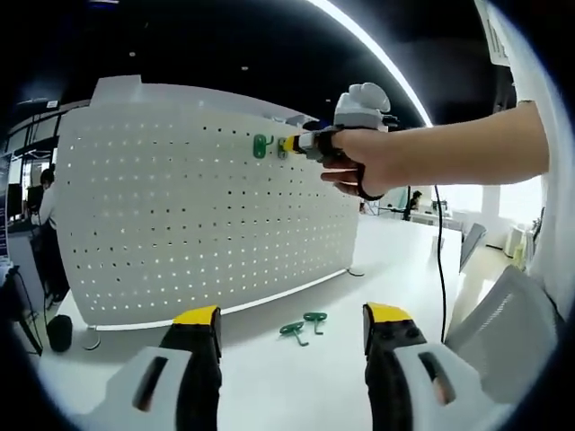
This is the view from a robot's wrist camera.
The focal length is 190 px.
<question>checking depth order, the spot at (203,290) or the white table @ (395,260) nearer the camera?</question>
<answer>the spot at (203,290)</answer>
<question>Estimate the real-world distance between the white pegboard @ (180,224) and the spot at (203,290).</question>
<answer>0.124 metres</answer>
<question>I'd like the distance from the camera to the white pegboard @ (180,224).</question>
<answer>0.257 metres</answer>
<question>Tell me how far into the scene the spot at (199,153) sits, measured from the camera.</question>
<answer>0.256 metres</answer>
